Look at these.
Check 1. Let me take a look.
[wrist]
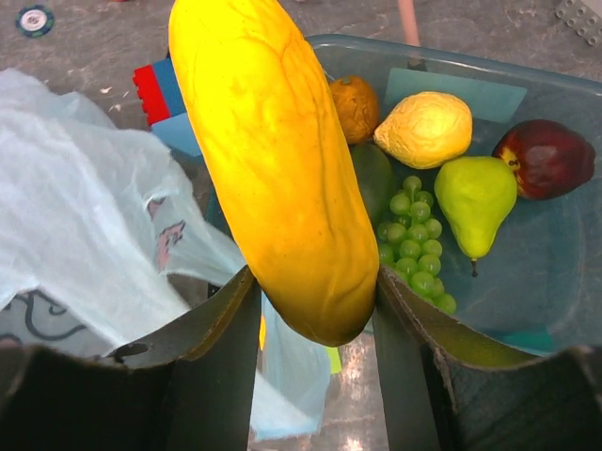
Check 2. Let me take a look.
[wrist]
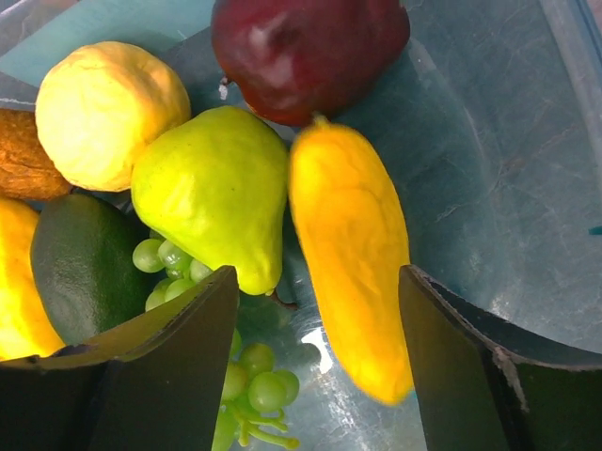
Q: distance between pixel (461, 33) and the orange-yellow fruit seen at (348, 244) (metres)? 0.133
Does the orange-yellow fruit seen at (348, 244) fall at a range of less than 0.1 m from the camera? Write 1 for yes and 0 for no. 0
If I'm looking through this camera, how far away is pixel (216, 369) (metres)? 0.121
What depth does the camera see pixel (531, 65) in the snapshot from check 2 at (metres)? 0.198
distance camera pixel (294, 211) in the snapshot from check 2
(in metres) 0.176
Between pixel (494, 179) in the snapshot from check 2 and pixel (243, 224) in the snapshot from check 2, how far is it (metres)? 0.131
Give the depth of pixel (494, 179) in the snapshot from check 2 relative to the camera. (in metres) 0.206
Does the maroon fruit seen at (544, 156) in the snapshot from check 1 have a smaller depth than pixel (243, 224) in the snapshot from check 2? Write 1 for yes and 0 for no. 0
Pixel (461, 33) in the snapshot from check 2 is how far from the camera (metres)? 0.207
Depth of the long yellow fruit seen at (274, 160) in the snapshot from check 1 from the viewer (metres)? 0.114
